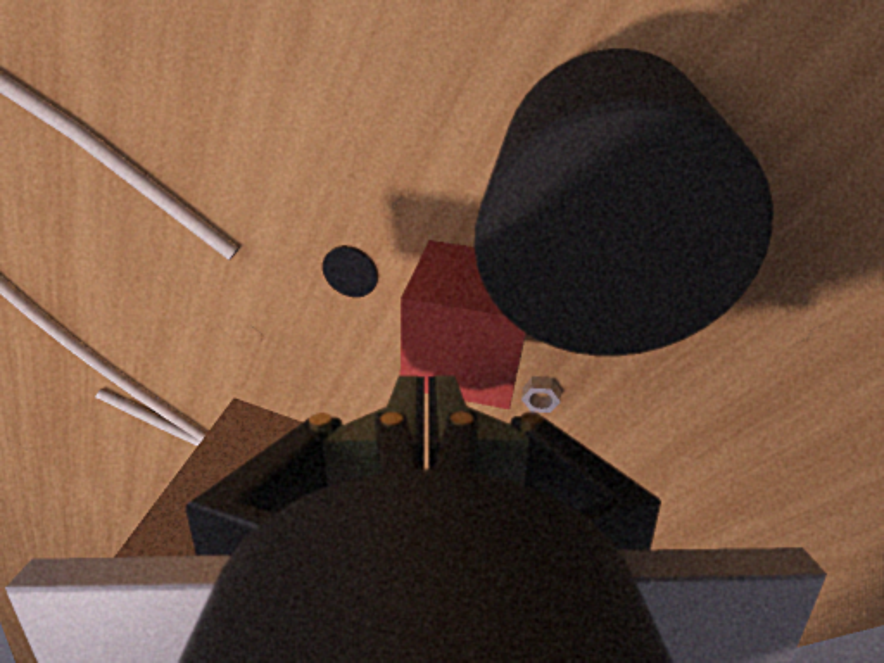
The nut near <541, 401>, left or right of the fingertips, and how much, in metres? Count right as positive. 0.05
Is the robot's tool lined up with the cube near <458, 327>, allowing 0.05 m of error? (yes/no) Yes
fingertips to the cylinder near <620, 209> under 0.2 m? (yes/no) Yes
I need to point straight at the coin near <349, 271>. How much left/right, how much up/down, in metres? Use signs: + is right and up. -0.03, 0.02
By how much, and which way, is the surface at <746, 328> off to the side of the gripper, in metres? Use signs: + is right. 0.10
how far should the hand go to the side and up or down to be in front of the surface at <458, 132>
I need it in metres. Count right and up as positive. 0.01, 0.07
